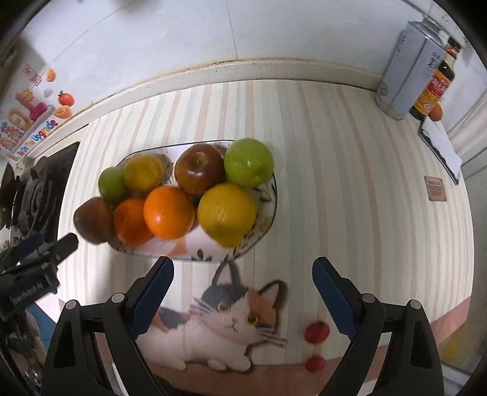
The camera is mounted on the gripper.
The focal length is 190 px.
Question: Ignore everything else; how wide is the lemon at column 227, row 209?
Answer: 5.9 centimetres

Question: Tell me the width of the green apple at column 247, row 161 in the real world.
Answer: 5.3 centimetres

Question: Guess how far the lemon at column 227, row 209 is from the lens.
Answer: 17.8 centimetres

